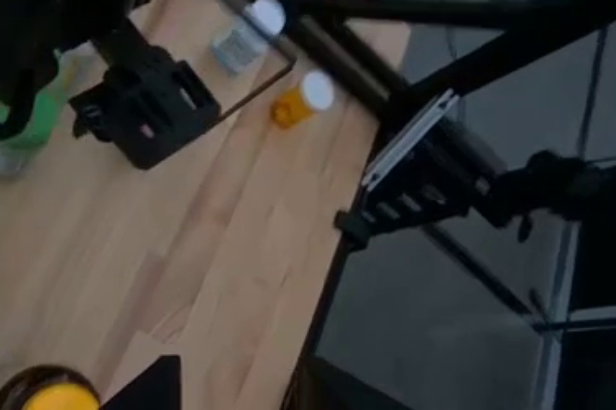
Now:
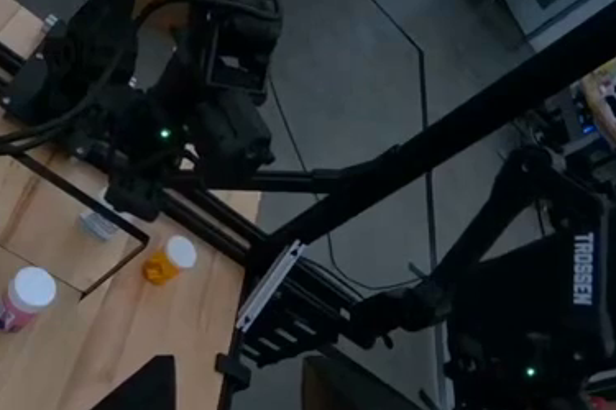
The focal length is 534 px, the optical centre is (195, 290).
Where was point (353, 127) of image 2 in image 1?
out of view
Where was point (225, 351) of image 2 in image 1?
[347, 208]
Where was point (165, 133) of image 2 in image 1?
out of view
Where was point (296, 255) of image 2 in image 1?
[443, 109]
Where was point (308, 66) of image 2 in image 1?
out of view
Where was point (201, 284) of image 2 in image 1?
[330, 133]
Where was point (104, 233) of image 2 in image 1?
[236, 65]
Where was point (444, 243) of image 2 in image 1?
[599, 129]
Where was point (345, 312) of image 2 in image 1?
[483, 183]
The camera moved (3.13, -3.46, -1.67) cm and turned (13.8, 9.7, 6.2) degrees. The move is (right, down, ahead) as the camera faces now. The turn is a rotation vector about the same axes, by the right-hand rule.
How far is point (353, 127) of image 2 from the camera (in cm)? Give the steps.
In image 1: out of view, so can't triangulate
Estimated depth ≈ 344.9 cm
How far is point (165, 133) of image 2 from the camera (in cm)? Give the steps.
In image 1: out of view, so can't triangulate
Estimated depth ≈ 52.8 cm
